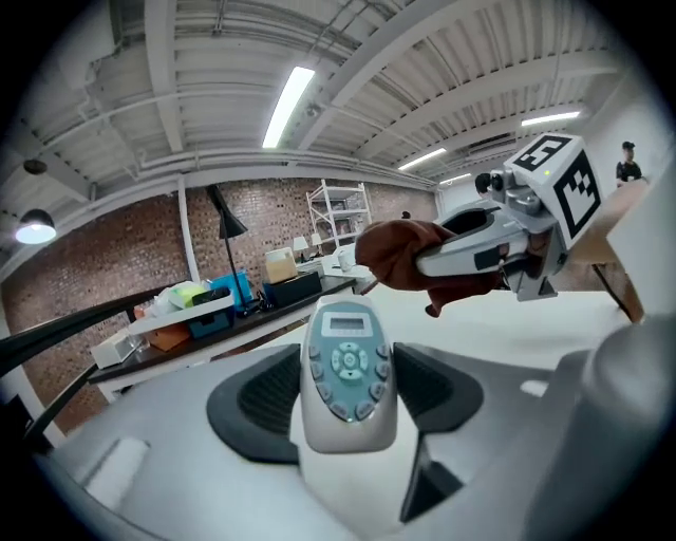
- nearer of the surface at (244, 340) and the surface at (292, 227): The surface at (244, 340).
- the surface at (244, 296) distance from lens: 0.75 meters.
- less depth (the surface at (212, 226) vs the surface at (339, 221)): The surface at (212, 226).
